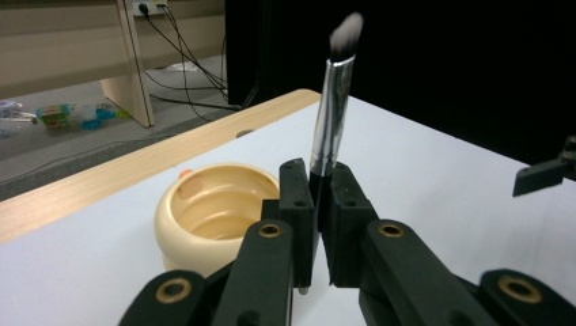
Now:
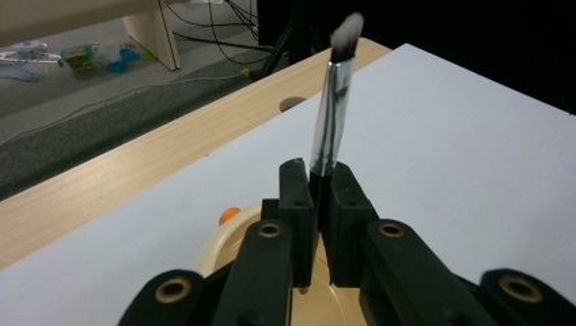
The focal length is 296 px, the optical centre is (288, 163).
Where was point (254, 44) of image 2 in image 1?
[224, 104]
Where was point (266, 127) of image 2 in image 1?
[223, 147]
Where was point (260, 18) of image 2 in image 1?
[229, 82]
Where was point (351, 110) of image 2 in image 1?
[291, 136]
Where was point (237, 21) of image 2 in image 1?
[209, 85]
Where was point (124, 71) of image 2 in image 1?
[98, 128]
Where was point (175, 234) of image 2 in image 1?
[145, 218]
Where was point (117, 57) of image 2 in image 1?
[92, 116]
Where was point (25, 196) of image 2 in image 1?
[14, 200]
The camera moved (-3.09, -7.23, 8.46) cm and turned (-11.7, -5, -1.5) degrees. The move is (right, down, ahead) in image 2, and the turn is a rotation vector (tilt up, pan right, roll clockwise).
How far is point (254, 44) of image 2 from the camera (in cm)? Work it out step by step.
Match in image 1: (224, 104)
Lens distortion: small
Without the rotation = (224, 104) rotated by (11.7, 5, 1.5) degrees = (250, 38)
Disparity in y = 38 - 44 = -6 px, too small to triangulate
Depth ~ 185.3 cm
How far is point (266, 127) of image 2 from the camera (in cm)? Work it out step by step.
Match in image 1: (223, 147)
Lens distortion: small
Without the rotation = (223, 147) rotated by (11.7, 5, 1.5) degrees = (249, 84)
Disparity in y = 84 - 127 = -43 px
Pixels from centre = 84 - 163 = -79 px
Depth = (focal length * move down - pixels from centre * move ahead) / disparity = (296 * (-7.23) - (-79) * 8.46) / (-43) = (-2140.08 - (-668.34)) / (-43) = -1471.74 / (-43) = 34.2 cm
